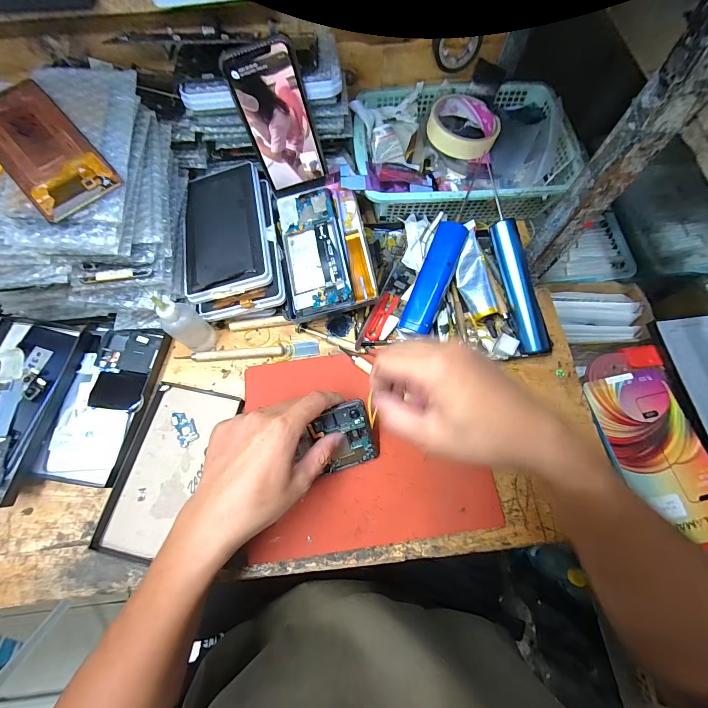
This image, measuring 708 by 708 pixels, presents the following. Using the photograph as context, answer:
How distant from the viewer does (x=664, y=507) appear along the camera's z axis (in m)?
0.35

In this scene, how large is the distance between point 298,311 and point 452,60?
14.70 inches

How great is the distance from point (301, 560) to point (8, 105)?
1.667ft

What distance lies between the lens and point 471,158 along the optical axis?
1.430 feet

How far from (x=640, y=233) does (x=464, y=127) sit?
0.38 meters

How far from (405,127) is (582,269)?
0.37 metres

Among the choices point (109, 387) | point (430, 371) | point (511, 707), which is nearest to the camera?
point (430, 371)

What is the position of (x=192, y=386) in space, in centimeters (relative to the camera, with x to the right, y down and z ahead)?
(-19.1, 3.8, 39.0)

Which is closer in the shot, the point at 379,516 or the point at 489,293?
the point at 379,516

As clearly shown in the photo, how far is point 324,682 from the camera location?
29.6 cm

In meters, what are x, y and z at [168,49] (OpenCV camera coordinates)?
(-0.202, -0.333, 0.361)

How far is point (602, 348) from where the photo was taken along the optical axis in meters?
0.49

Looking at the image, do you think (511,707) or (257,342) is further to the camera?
(257,342)

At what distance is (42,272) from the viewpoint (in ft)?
1.05

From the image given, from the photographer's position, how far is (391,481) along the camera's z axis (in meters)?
0.34

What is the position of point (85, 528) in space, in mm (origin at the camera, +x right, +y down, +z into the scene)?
(-277, 180, 341)

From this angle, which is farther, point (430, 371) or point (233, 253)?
point (233, 253)

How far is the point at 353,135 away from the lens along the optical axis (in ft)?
1.37

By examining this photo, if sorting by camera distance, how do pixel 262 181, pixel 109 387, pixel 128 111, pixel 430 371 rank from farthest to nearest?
pixel 262 181, pixel 109 387, pixel 128 111, pixel 430 371

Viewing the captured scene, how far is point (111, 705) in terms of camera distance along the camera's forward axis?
0.23 meters

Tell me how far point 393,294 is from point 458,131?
26.7 centimetres

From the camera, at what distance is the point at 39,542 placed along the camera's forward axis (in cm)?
33.8

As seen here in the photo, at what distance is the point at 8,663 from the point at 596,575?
955 mm
